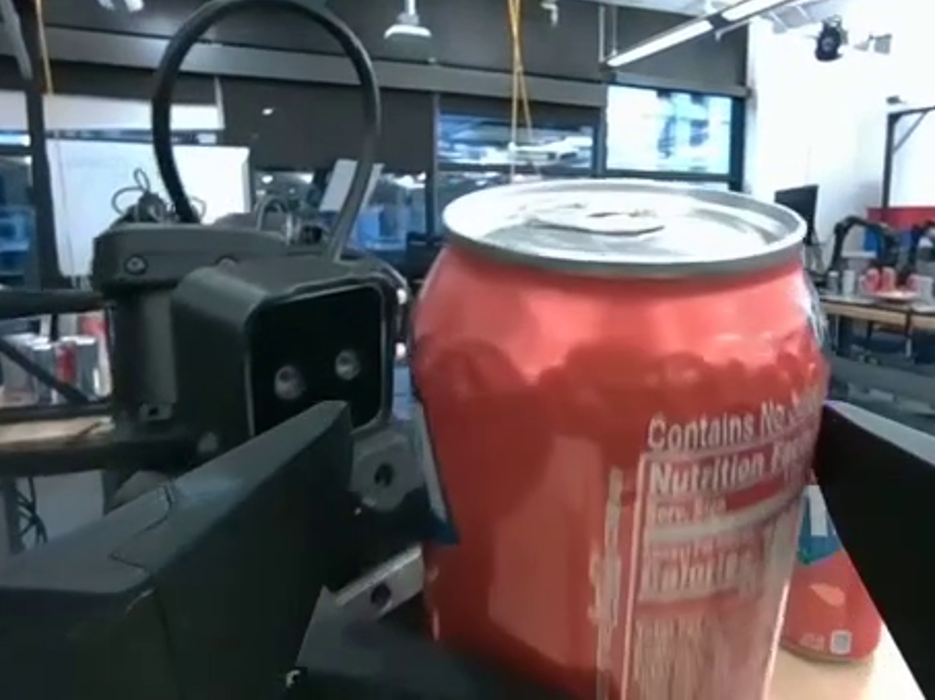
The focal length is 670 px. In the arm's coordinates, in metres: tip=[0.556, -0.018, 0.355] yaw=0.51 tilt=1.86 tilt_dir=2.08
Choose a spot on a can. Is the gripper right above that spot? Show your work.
Can: pixel (614, 442)
Going straight down, the gripper lands at: (599, 436)
Error right in the picture ~ -0.001 m
Error up in the picture ~ -0.026 m
Picture right, in the arm's axes = (cos(yaw), sin(yaw)) = (cos(0.51), sin(0.51)) = (0.873, 0.488)
Picture up, in the arm's axes = (-sin(yaw), cos(yaw)) = (-0.488, 0.873)
Move = error right * picture right + error up * picture up = -0.001 * (0.873, 0.488) + (-0.026) * (-0.488, 0.873) = (0.012, -0.023) m
Target = tip + move = (0.556, -0.018) + (0.012, -0.023) = (0.568, -0.041) m
Length of the move = sqrt(0.012**2 + (-0.023)**2) = 0.026 m
Lined up (within 0.02 m)? 0.026 >= 0.02, so no
